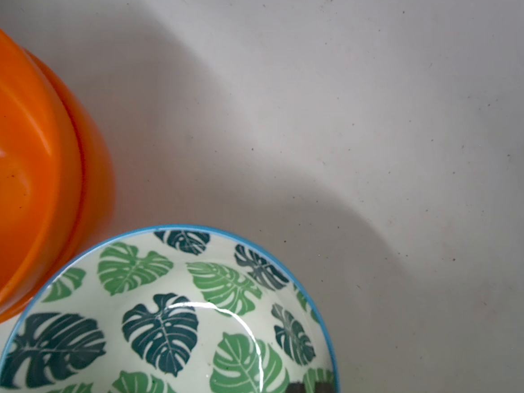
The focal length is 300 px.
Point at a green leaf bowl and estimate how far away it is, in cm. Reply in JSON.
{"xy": [159, 346], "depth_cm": 15.2}
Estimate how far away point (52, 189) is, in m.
0.10
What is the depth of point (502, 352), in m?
0.19
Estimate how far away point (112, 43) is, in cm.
17.1
